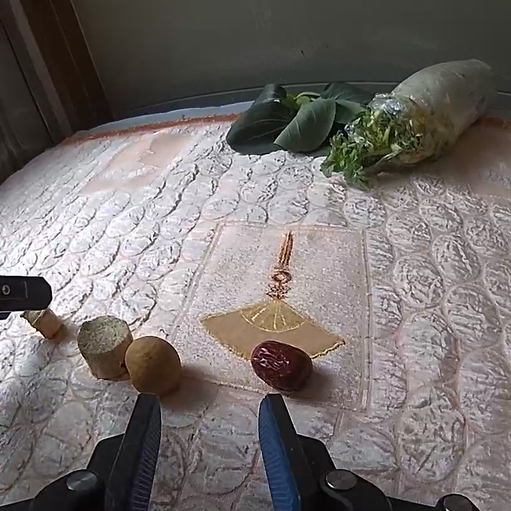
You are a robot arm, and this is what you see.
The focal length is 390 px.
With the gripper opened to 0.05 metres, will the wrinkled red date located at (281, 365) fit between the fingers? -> yes
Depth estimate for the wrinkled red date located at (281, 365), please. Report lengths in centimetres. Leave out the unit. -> 16.2
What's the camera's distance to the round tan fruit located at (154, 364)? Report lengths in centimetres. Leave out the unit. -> 17.4
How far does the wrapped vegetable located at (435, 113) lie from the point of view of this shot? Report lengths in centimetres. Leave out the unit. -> 24.0
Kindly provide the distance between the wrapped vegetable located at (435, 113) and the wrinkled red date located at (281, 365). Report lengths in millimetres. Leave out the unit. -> 245
